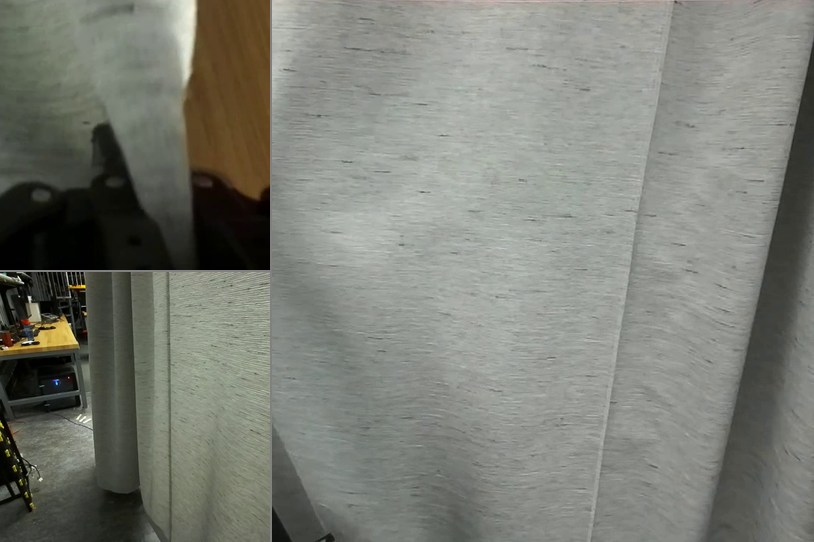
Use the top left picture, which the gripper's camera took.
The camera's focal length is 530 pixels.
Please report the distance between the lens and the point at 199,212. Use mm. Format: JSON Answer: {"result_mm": 122}
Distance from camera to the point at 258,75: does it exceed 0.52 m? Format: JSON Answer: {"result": true}
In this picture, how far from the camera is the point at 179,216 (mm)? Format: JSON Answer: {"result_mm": 132}
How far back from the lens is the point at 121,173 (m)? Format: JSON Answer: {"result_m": 0.134}
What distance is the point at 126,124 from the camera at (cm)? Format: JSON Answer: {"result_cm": 14.6}
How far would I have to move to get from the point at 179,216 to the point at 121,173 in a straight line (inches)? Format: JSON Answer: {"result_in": 0.7}
